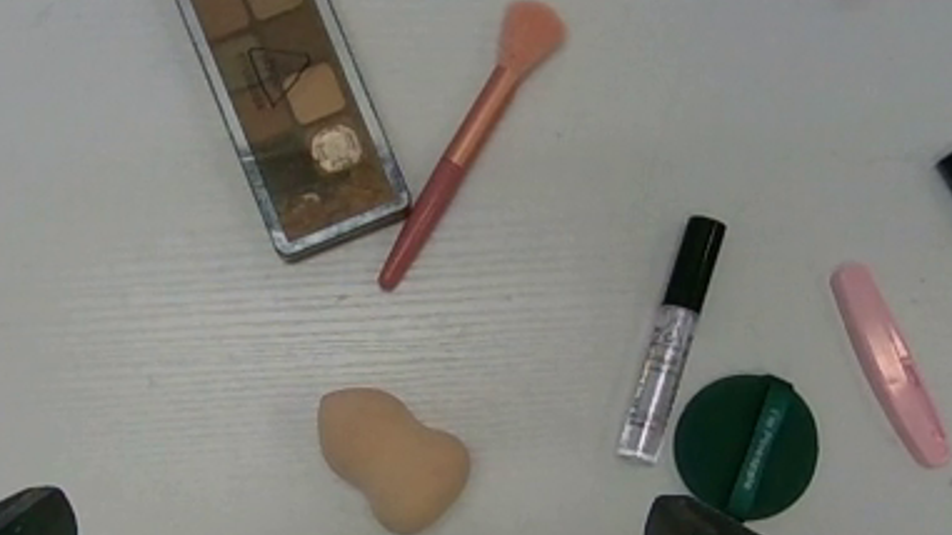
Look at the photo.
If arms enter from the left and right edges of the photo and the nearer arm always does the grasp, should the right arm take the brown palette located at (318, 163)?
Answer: No.
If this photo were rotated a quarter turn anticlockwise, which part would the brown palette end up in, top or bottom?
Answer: Bottom.
